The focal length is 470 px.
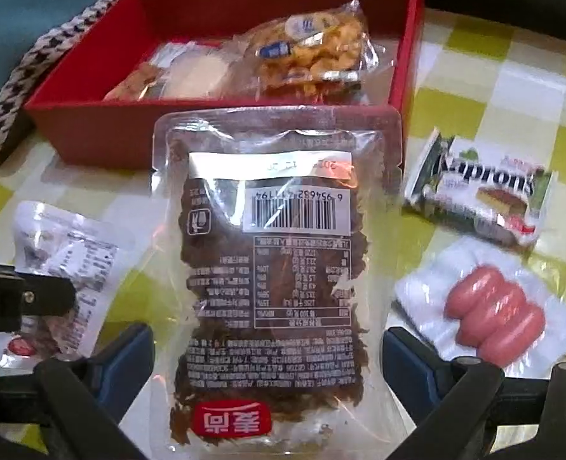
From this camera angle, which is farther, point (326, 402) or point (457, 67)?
point (457, 67)

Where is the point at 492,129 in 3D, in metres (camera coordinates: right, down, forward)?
(0.149, -0.070, 0.306)

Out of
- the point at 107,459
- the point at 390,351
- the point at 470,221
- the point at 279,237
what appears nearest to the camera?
the point at 107,459

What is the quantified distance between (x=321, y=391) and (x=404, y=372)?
0.034m

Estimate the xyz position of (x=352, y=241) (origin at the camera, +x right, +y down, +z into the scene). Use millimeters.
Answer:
(22, 3, 147)

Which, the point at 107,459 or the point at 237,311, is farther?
the point at 237,311

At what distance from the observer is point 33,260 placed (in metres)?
0.217

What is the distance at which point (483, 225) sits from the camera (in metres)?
0.254

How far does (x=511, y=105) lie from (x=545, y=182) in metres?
0.084

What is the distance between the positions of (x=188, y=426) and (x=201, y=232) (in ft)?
0.198

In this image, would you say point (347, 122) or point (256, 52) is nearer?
point (347, 122)

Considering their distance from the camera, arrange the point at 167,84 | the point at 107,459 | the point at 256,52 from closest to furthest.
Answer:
1. the point at 107,459
2. the point at 256,52
3. the point at 167,84

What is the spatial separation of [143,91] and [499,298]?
12.40 inches

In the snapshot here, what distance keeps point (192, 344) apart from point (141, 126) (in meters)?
0.213

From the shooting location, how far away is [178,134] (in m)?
0.155

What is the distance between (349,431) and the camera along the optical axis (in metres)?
0.138

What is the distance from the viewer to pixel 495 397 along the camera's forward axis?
7.9 cm

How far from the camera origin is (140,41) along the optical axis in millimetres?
444

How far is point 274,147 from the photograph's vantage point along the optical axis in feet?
0.500

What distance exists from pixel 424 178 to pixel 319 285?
0.165m

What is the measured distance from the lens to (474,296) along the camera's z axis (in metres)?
0.232

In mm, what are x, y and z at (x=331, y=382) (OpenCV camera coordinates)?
(15, 46, 138)

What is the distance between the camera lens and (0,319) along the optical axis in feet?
0.431
